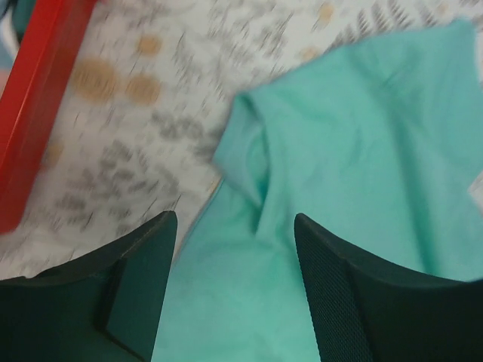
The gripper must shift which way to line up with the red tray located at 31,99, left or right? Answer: left
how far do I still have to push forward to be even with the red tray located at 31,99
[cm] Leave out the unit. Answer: 6.6
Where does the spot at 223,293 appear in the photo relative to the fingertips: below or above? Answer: below
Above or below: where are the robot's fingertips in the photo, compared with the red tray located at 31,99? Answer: below
